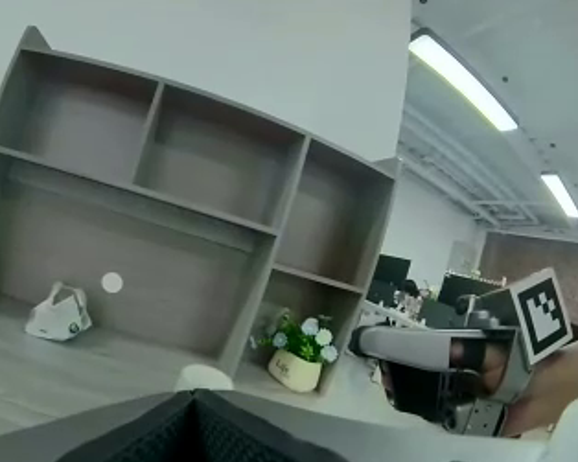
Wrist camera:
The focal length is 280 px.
please estimate depth for pixel (450, 223)
A rough figure will do.
Answer:
4.96 m
Which of pixel (57, 72) and pixel (247, 363) is at the greater distance from the camera?
Answer:
pixel (247, 363)
How much farther away does pixel (369, 157) sit than pixel (140, 422)? A rough figure will do.
Answer:
0.77 m
